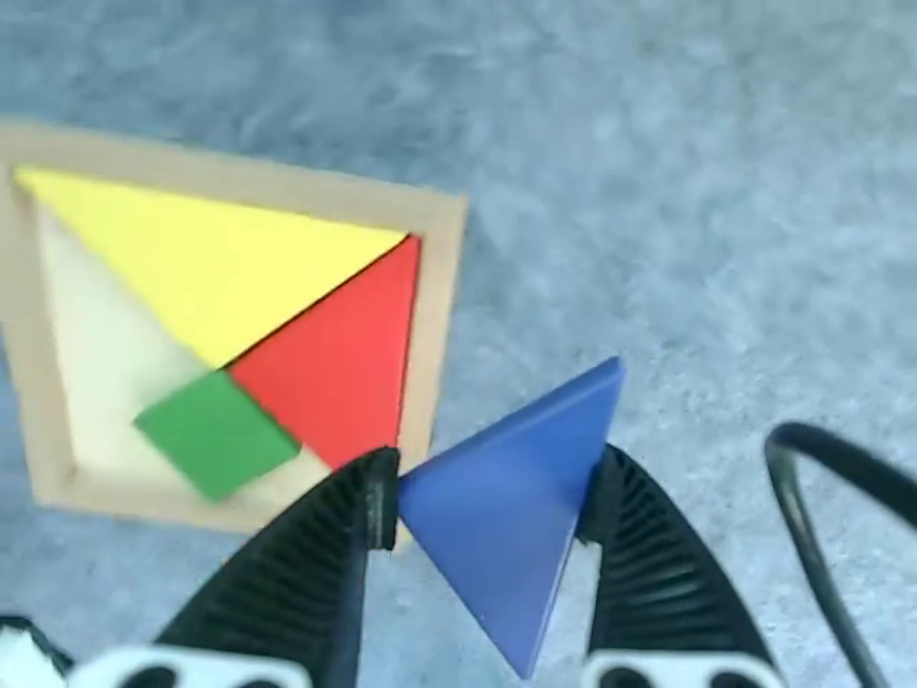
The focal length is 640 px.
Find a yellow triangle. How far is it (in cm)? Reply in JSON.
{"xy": [224, 271], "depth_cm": 16.7}
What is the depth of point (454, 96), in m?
0.155
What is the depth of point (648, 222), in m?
0.168
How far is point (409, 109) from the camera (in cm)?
15.7
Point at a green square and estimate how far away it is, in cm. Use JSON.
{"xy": [211, 430], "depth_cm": 18.9}
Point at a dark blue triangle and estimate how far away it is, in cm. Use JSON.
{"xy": [492, 508], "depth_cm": 11.5}
